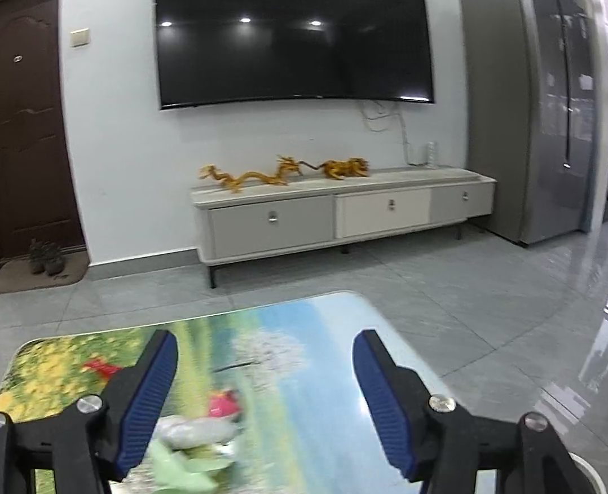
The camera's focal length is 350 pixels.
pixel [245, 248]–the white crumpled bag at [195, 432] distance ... 127 centimetres.
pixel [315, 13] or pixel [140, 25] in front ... Pixel [140, 25].
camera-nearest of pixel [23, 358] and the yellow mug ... Yellow mug not visible.
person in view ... 0.
